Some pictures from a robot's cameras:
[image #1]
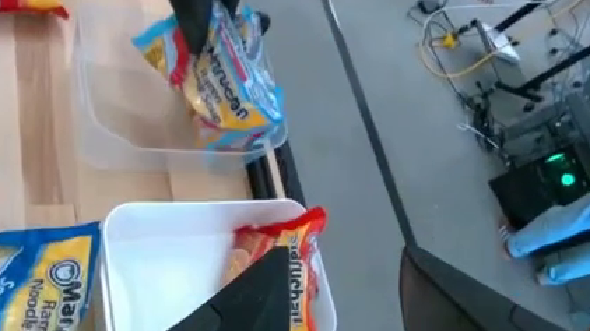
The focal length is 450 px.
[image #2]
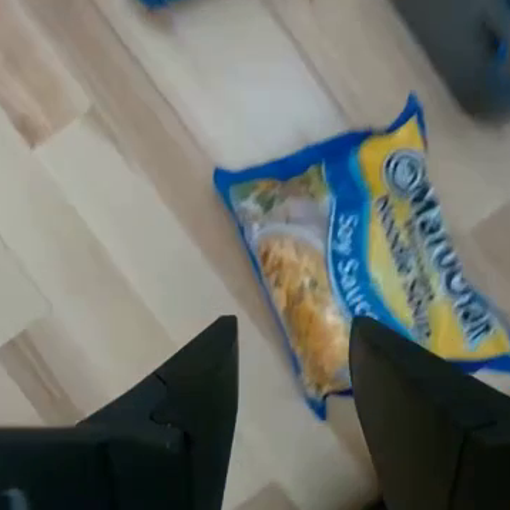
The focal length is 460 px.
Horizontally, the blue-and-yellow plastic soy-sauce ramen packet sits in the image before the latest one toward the left.
